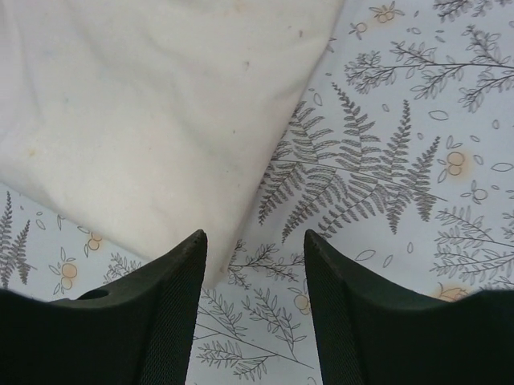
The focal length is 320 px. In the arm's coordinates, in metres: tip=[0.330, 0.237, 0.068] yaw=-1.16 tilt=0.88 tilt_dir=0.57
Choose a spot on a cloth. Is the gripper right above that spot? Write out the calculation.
Cloth: pixel (145, 112)
Going straight down, the gripper lands at: (271, 225)
Offset right in the image ≈ -0.078 m
Offset up in the image ≈ 0.072 m
Image right, in the arm's axes = (cos(yaw), sin(yaw)) = (cos(-1.16), sin(-1.16)) = (0.399, -0.917)
Image up, in the arm's axes = (-sin(yaw), cos(yaw)) = (0.917, 0.399)
Move = offset right × image right + offset up × image up = -0.078 × (0.399, -0.917) + 0.072 × (0.917, 0.399) = (0.035, 0.100) m
Target = tip + move = (0.330, 0.237) + (0.035, 0.100) = (0.365, 0.337) m
Distance to move = √(0.035² + 0.100²) = 0.106 m
Lined up (within 0.02 m)? 0.106 ≥ 0.02, so no
